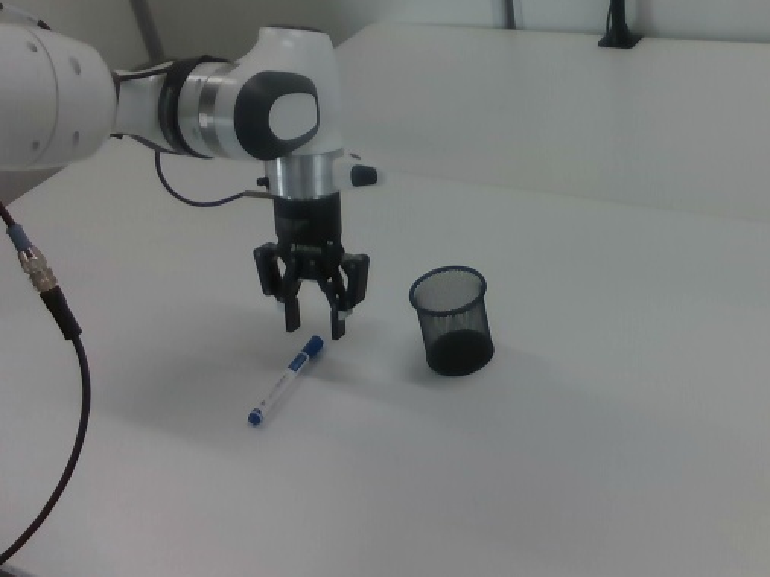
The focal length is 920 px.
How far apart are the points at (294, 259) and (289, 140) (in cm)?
17.9
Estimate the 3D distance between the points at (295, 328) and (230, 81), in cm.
33.7
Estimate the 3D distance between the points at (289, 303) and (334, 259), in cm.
9.4
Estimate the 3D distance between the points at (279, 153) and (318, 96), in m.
0.08
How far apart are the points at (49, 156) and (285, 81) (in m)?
0.27
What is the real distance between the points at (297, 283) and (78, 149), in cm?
40.5
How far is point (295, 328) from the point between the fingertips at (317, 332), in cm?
3.0
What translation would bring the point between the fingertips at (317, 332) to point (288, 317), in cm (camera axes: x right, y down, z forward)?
-3.3, -1.9, -0.5
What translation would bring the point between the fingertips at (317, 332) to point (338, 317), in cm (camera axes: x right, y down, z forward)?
3.0, -2.1, -2.8
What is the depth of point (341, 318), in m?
1.07
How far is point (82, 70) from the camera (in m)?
0.71
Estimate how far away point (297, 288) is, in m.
1.10
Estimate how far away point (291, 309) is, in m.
1.10
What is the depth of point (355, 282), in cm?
104.2
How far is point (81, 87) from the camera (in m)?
0.70
